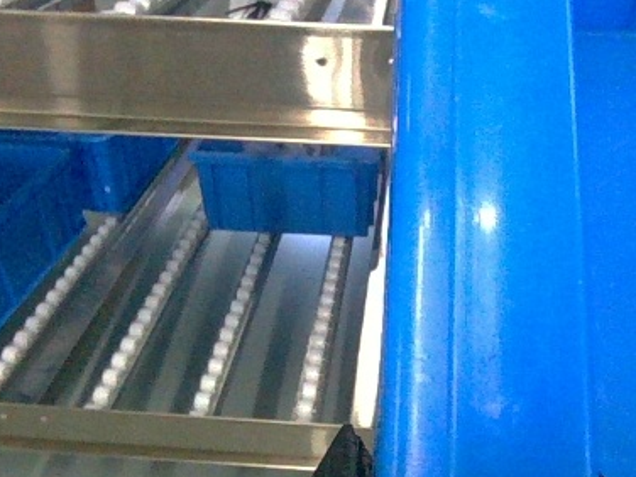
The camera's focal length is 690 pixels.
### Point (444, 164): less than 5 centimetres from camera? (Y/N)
N.

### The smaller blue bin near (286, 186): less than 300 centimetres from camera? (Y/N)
Y.

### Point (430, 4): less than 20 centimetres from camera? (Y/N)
Y.

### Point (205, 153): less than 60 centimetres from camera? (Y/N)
N.

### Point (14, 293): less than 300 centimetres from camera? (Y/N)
Y.

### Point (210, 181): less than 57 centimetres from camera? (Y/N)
N.

